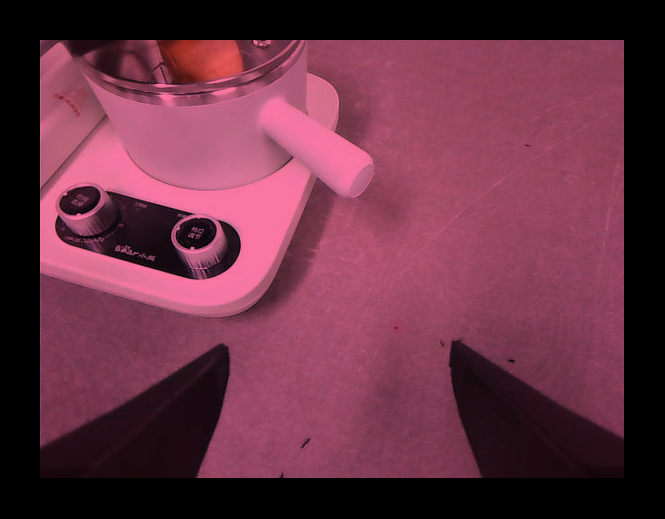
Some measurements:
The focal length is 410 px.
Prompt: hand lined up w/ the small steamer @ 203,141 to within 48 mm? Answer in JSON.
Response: {"result": false}

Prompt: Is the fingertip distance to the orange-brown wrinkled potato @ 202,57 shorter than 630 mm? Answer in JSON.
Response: {"result": true}

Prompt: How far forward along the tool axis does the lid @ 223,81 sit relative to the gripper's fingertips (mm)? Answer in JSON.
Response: {"result_mm": 165}

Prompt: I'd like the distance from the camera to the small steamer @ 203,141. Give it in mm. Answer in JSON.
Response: {"result_mm": 278}

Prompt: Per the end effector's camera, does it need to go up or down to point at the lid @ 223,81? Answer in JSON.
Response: {"result": "up"}

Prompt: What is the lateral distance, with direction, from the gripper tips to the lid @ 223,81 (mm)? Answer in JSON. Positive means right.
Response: {"right_mm": -70}

